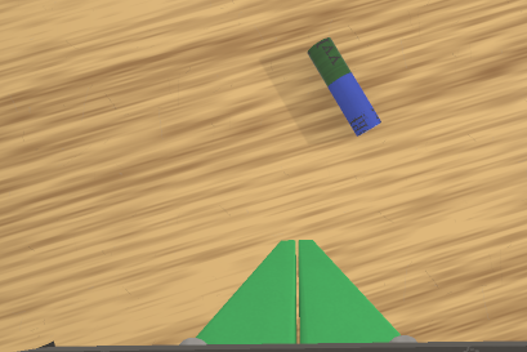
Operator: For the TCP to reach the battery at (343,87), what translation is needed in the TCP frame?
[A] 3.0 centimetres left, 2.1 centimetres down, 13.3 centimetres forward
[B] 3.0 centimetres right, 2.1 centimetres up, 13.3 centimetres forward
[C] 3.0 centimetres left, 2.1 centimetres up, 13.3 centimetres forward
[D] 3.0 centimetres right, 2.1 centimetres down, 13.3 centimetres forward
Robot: [B] 3.0 centimetres right, 2.1 centimetres up, 13.3 centimetres forward
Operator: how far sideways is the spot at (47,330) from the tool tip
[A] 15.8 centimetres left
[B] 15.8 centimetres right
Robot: [A] 15.8 centimetres left
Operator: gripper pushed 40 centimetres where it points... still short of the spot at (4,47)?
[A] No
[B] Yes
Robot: [A] No
